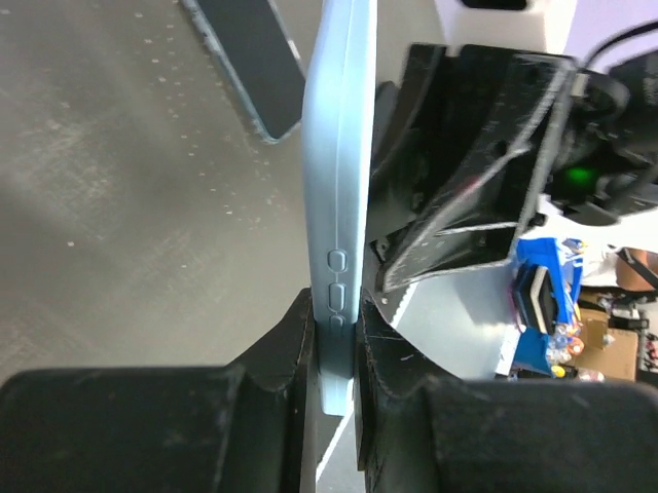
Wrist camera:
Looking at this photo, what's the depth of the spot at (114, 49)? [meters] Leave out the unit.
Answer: 0.243
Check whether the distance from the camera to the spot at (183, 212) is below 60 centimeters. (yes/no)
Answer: Yes.
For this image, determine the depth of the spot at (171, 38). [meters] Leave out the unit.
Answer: 0.270
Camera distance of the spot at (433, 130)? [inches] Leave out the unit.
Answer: 8.8
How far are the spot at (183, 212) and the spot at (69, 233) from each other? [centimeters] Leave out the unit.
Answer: 7.3
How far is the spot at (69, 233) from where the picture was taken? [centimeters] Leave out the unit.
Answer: 22.9
